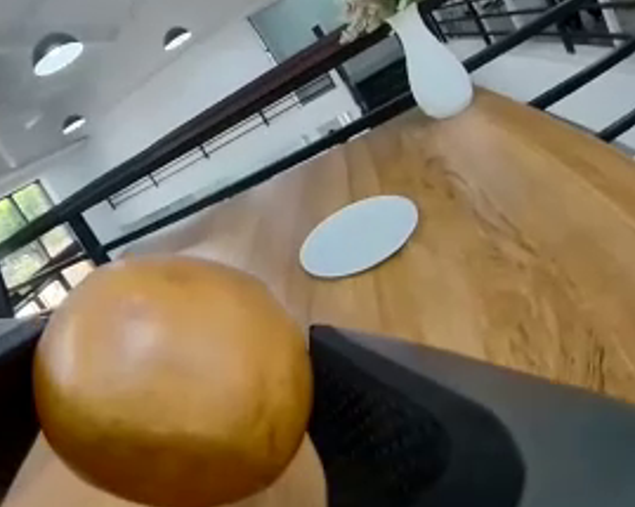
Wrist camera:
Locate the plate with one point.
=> (362,236)
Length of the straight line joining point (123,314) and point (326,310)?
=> 13.3 inches
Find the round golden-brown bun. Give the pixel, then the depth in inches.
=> (175,380), 2.5 inches
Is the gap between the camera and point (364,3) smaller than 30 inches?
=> yes
